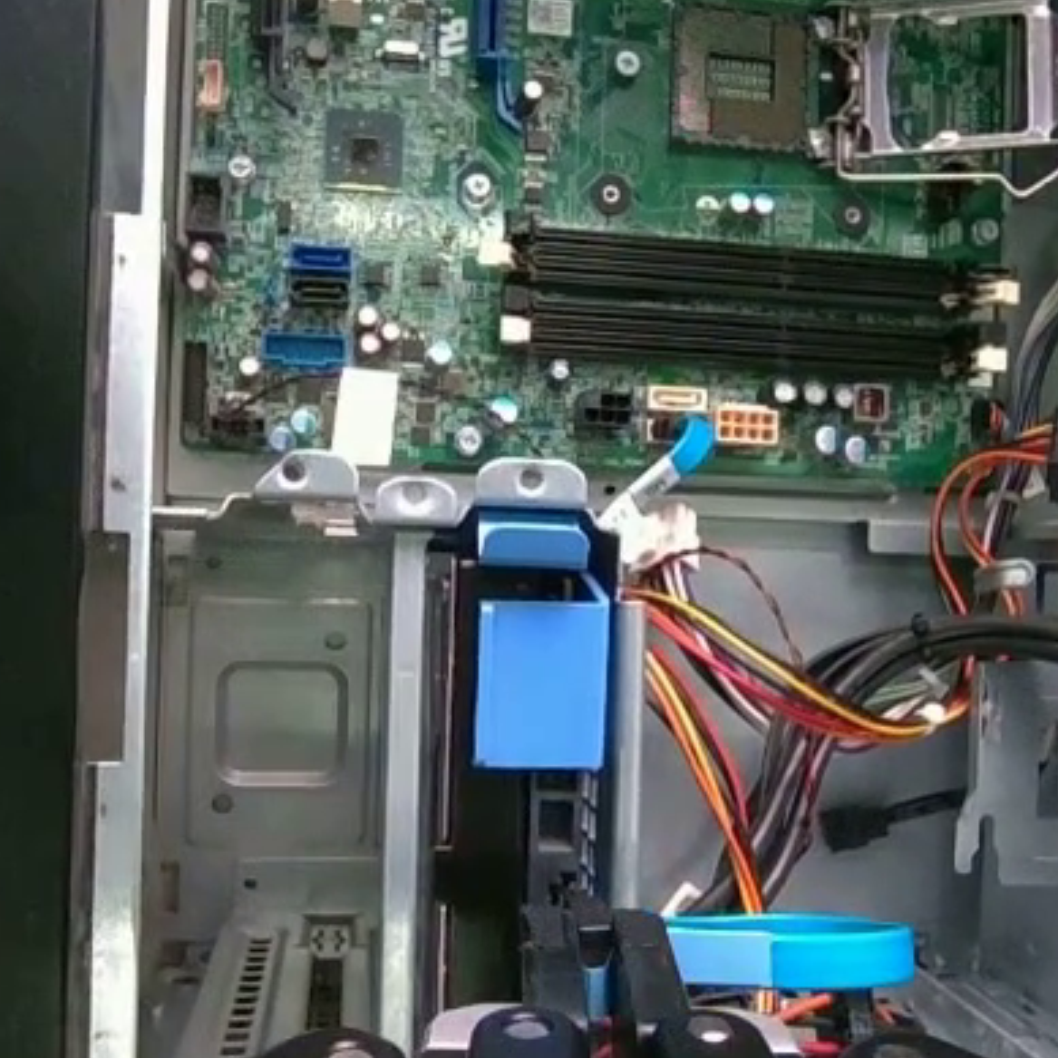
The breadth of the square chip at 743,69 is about 0.041 metres.
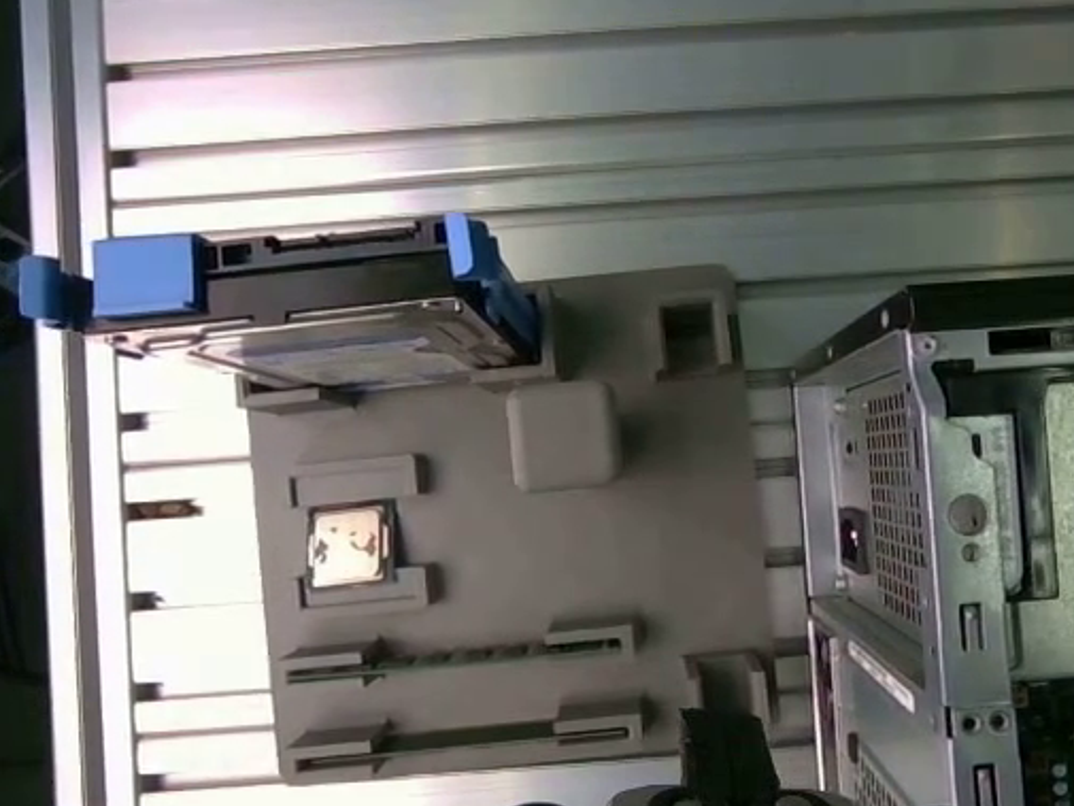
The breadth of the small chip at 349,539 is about 0.033 metres.
